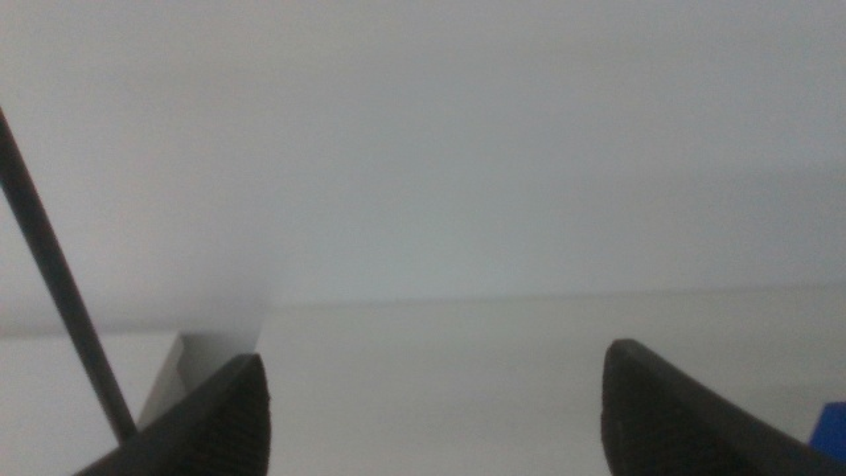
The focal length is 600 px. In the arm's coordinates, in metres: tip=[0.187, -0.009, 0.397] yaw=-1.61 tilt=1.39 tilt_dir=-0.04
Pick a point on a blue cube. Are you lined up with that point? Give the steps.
Blue cube: at (834, 426)
Where the gripper would land if it went straight down: below the picture
Error right in the picture ~ 0.265 m
Error up in the picture ~ 0.187 m
Picture right, in the arm's axes = (cos(yaw), sin(yaw)) = (cos(-1.61), sin(-1.61)) = (-0.039, -0.999)
Picture up, in the arm's axes = (-sin(yaw), cos(yaw)) = (0.999, -0.039)
Move = error right * picture right + error up * picture up = 0.265 * (-0.039, -0.999) + 0.187 * (0.999, -0.039) = (0.176, -0.272) m
Target = tip + move = (0.187, -0.009) + (0.176, -0.272) = (0.363, -0.281) m
Distance to move = sqrt(0.176**2 + (-0.272)**2) = 0.324 m
Lined up (within 0.02 m)? 0.324 >= 0.02, so no
